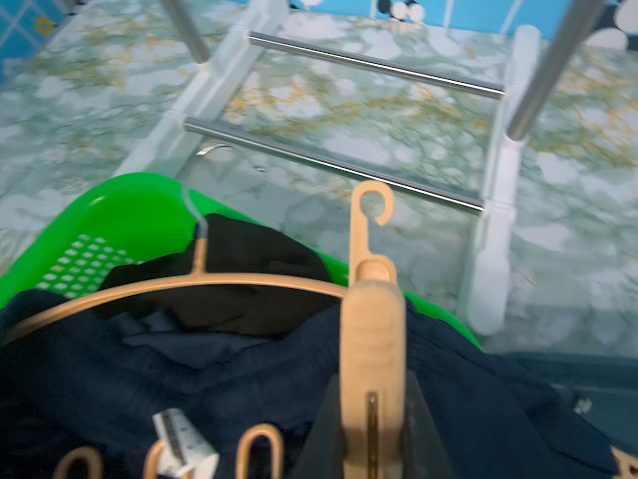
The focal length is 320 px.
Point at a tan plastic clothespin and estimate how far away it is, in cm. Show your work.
Pixel: (373, 324)
Edge pixels: (340, 343), (405, 343)
Size in pixels = 405 - 340 = 65 px
Real size ~ 1.4 cm
Distance = focal length * real size / size in pixels = 320 * 1.4 / 65 = 6.9 cm
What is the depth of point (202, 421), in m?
0.174
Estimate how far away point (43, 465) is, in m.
0.165
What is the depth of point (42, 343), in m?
0.188
